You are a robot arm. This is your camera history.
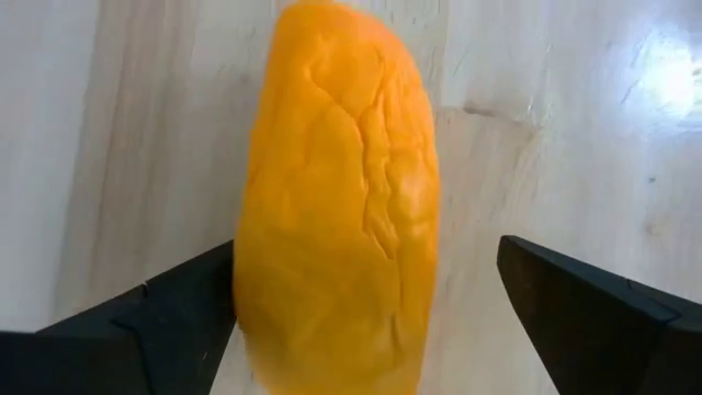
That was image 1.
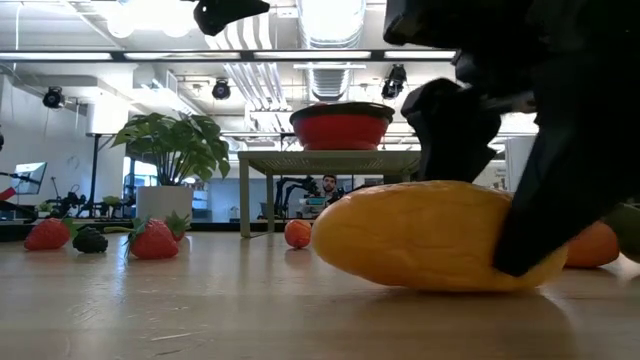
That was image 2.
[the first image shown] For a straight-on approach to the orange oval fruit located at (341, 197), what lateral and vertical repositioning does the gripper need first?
12 millimetres left, 28 millimetres up

